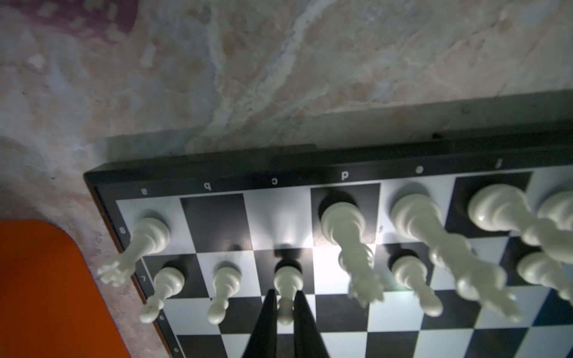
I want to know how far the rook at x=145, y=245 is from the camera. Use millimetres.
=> 94 mm
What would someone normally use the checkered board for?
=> It is normally used for playing chess.
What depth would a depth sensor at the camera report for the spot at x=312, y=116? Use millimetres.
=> 97 mm
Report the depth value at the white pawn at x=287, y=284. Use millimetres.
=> 105 mm
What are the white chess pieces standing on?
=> The white chess pieces are standing on a black and white chessboard.
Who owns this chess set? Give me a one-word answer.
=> Unknown
